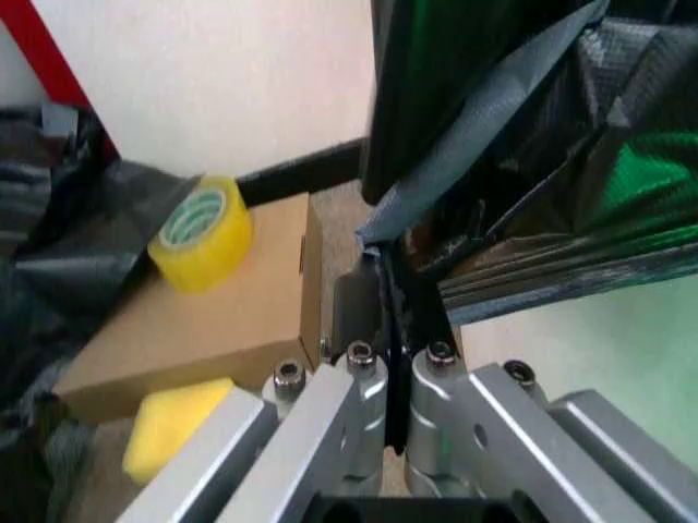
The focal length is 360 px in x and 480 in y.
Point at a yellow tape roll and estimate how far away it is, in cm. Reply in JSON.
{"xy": [202, 242], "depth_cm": 40.0}
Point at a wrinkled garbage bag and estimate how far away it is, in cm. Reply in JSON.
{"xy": [79, 220], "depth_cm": 44.6}
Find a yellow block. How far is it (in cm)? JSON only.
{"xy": [170, 414], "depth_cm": 35.9}
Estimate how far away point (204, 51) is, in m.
0.461
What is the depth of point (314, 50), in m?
0.462
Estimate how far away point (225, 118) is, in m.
0.508
